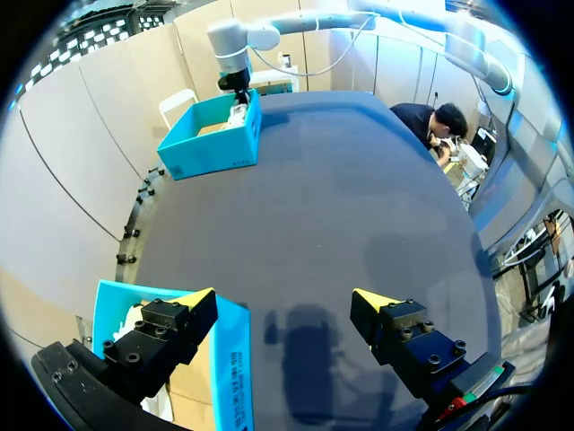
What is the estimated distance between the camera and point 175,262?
0.401 m

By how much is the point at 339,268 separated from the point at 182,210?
443mm

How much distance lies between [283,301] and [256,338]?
9.1cm

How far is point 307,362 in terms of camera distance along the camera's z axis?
264mm

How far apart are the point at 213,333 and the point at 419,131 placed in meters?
1.337

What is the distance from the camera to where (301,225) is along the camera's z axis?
1.385ft

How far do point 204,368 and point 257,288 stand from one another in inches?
8.16

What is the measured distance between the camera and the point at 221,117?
0.742m

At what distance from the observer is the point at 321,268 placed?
1.191 ft

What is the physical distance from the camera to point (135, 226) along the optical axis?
1526 millimetres

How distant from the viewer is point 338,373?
0.800 feet

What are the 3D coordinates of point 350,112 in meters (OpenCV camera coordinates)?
(0.293, -0.482, 0.720)

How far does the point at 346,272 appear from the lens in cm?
35.1

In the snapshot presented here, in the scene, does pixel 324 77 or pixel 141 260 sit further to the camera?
pixel 324 77

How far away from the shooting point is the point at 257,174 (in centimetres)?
53.2

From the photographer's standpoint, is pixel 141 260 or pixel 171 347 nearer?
pixel 171 347

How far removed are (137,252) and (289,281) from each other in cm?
169.8

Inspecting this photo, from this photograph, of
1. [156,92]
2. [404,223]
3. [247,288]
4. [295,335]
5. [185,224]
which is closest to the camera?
[295,335]

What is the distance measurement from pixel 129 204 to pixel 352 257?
210.7cm

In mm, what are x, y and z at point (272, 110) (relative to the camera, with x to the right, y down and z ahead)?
(-60, -508, 780)

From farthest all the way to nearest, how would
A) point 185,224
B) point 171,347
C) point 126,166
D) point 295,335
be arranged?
1. point 126,166
2. point 185,224
3. point 295,335
4. point 171,347

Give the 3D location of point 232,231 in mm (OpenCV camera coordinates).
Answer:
(-123, 26, 433)

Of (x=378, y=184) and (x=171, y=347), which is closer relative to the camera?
(x=171, y=347)
